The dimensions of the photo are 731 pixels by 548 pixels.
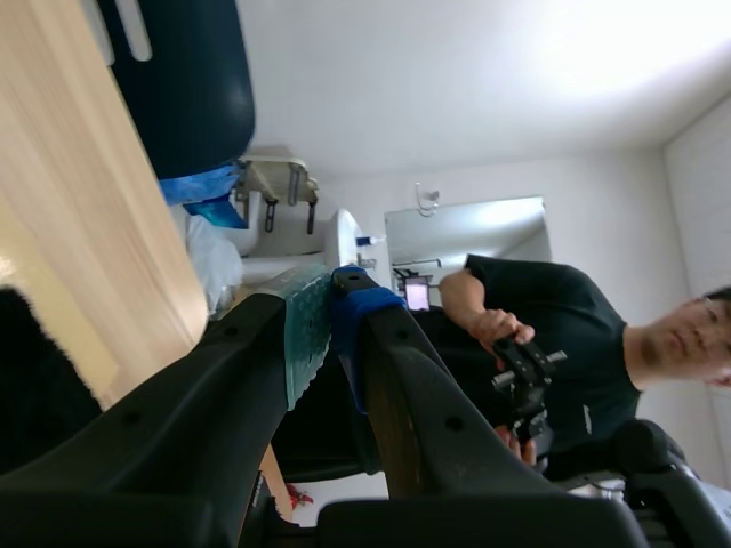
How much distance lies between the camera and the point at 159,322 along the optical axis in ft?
1.689

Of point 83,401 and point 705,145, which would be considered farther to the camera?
point 705,145

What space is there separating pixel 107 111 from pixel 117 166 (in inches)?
2.20

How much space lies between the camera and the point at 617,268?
2045 mm

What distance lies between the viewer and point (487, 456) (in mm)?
62

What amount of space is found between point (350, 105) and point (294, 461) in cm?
123.3

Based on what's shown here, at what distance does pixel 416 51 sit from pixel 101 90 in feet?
3.720

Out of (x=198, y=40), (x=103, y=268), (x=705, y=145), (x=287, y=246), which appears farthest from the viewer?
(x=287, y=246)

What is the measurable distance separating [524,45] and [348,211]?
1.219 m

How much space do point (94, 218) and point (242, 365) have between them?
424 millimetres

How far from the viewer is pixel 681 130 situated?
71.76 inches

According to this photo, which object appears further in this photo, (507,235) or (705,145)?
(507,235)

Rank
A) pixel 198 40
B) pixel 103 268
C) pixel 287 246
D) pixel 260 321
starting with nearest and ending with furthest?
pixel 260 321 < pixel 103 268 < pixel 198 40 < pixel 287 246

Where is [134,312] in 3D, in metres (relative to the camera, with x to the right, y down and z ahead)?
(-0.255, 0.044, 0.474)

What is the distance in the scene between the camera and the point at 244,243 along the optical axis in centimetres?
227.9

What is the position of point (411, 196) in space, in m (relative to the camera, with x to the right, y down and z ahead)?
(0.197, -0.378, 2.273)

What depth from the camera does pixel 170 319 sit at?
53.8cm

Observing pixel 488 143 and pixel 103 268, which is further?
pixel 488 143

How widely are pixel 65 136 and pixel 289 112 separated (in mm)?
1379

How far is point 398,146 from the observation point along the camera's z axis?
197.0 cm

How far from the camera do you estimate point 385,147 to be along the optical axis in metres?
1.981

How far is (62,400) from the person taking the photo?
216 millimetres

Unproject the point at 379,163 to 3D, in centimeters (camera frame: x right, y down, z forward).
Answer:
(3.3, -51.4, 213.6)
